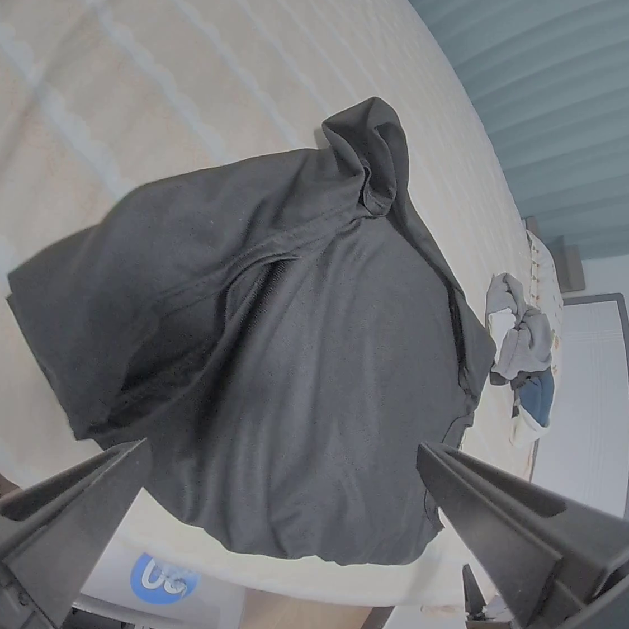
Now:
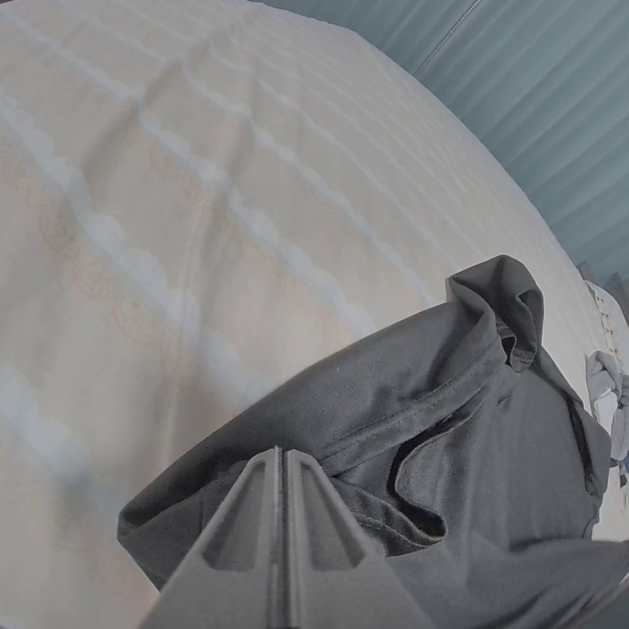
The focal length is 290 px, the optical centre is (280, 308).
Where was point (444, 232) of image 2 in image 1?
[330, 86]
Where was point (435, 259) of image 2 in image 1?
[306, 102]
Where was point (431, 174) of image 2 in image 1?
[345, 46]
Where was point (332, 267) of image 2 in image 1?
[173, 67]
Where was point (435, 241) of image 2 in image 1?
[312, 87]
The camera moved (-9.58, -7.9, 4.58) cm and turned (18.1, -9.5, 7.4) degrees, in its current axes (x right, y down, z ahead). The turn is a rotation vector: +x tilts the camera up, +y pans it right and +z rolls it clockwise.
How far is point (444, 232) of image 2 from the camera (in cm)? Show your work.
Same point in image 1: (330, 86)
Lens distortion: too large to triangulate
Depth by eye ~ 28.0 cm
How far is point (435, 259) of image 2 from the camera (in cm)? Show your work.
Same point in image 1: (306, 102)
Lens distortion: too large to triangulate
Depth by eye ~ 24.5 cm
